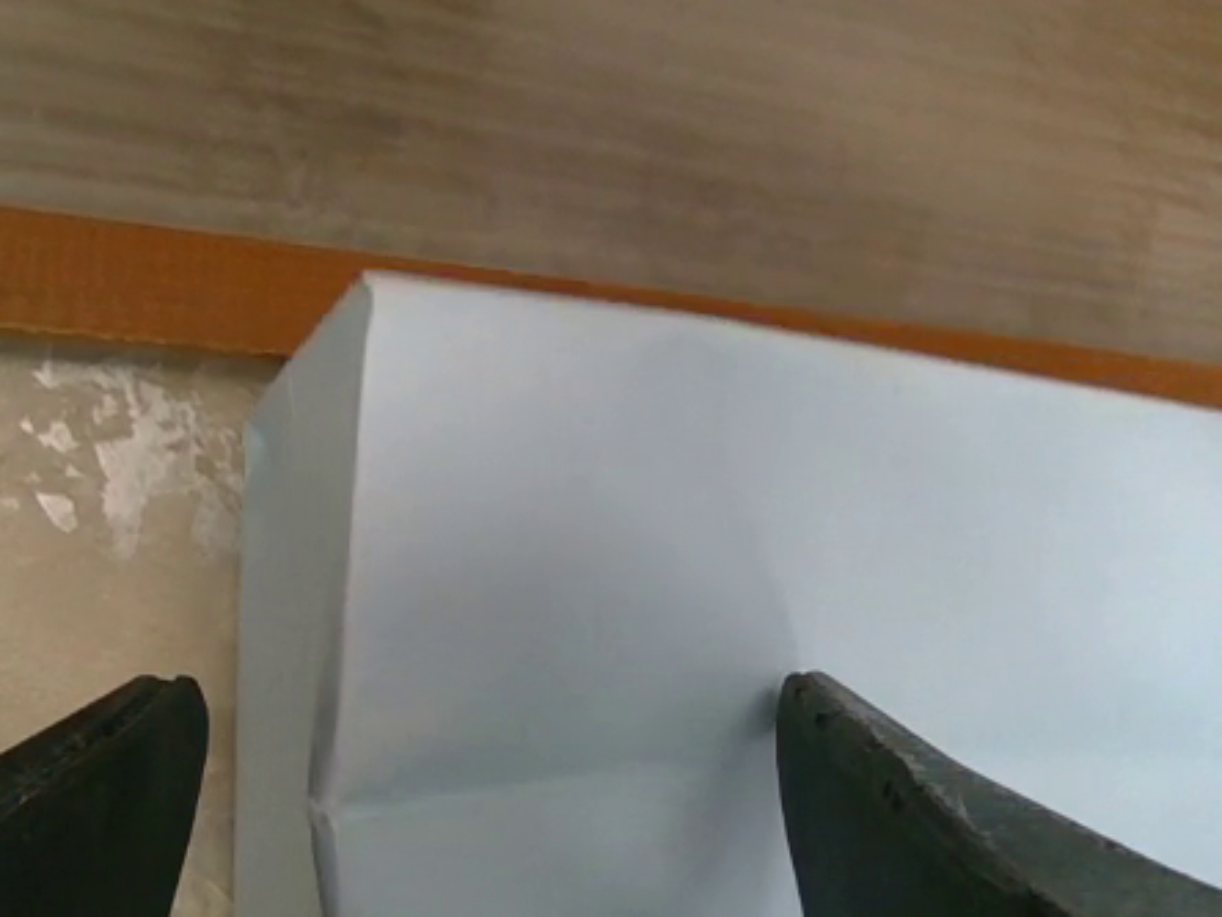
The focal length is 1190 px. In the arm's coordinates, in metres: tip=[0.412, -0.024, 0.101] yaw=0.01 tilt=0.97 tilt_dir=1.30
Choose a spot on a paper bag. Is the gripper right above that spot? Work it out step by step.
Paper bag: at (604, 510)
Going straight down, the gripper lands at: (486, 695)
Gap right in the image ≈ 0.008 m
Gap up in the image ≈ 0.022 m
Image right, in the arm's axes = (cos(yaw), sin(yaw)) = (cos(0.01), sin(0.01)) = (1.000, 0.010)
Image up, in the arm's axes = (-sin(yaw), cos(yaw)) = (-0.010, 1.000)
Move = gap right × image right + gap up × image up = 0.008 × (1.000, 0.010) + 0.022 × (-0.010, 1.000) = (0.008, 0.022) m
Target = tip + move = (0.412, -0.024) + (0.008, 0.022) = (0.420, -0.002) m
Distance to move = √(0.008² + 0.022²) = 0.023 m
Lined up (within 0.02 m)? 0.023 ≥ 0.02, so no
